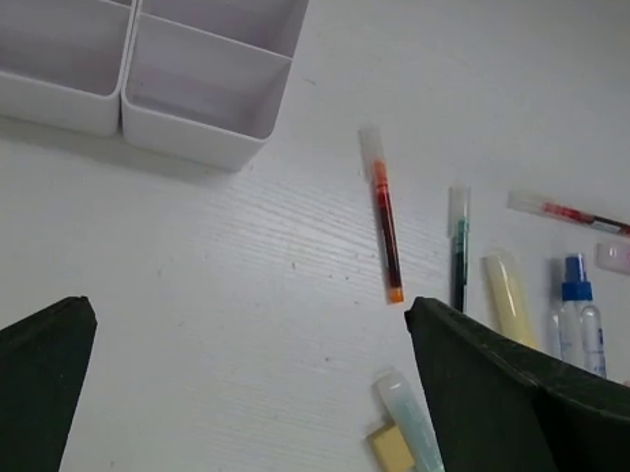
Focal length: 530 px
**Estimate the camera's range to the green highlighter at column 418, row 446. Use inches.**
15.5 inches.

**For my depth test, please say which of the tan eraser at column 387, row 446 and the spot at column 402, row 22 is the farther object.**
The spot at column 402, row 22.

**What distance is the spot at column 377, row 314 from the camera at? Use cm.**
41.1 centimetres.

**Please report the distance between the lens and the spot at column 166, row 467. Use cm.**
34.0 centimetres.

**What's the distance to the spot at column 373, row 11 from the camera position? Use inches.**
18.0 inches.

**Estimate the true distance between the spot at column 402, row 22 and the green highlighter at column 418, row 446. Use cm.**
34.4 centimetres.

